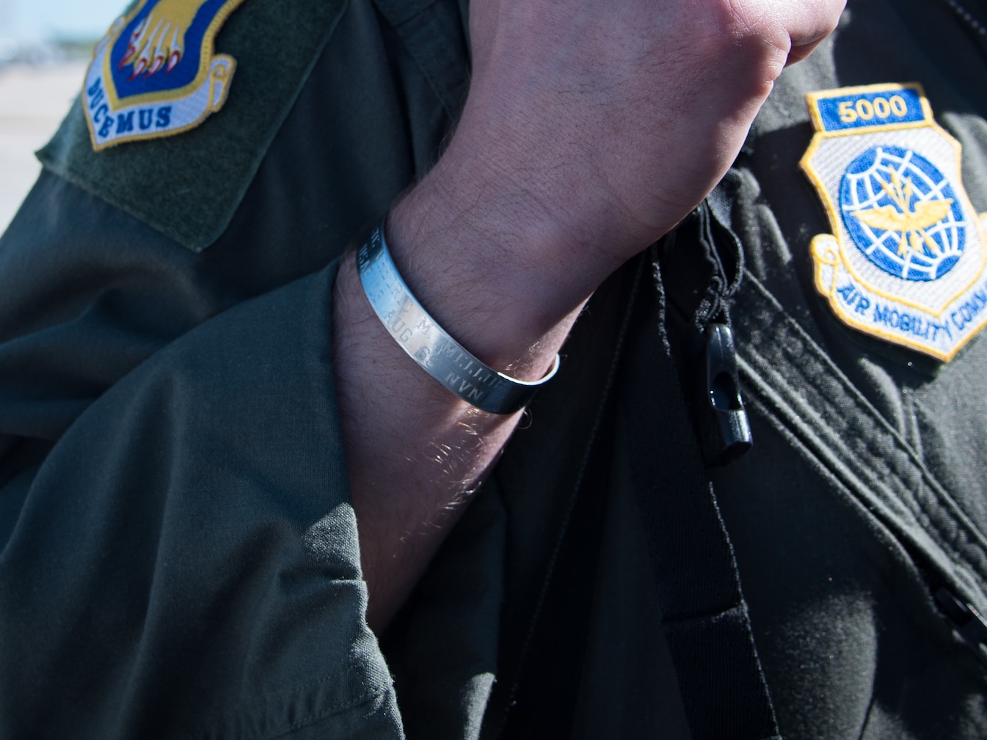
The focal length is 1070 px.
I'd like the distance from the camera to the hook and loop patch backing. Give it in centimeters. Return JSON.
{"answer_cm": 32.8}
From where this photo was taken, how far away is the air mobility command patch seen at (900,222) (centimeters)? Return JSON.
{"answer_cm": 34.2}
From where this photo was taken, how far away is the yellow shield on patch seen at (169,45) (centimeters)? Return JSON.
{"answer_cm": 33.9}
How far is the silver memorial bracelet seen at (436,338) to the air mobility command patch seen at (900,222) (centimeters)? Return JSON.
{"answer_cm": 16.9}
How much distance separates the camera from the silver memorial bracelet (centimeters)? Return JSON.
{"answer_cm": 27.2}
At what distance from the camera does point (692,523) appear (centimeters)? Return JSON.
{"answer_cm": 28.9}
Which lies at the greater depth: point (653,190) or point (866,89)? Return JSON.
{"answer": "point (866,89)"}
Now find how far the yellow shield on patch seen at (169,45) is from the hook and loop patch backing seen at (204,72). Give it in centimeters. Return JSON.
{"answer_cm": 2.0}
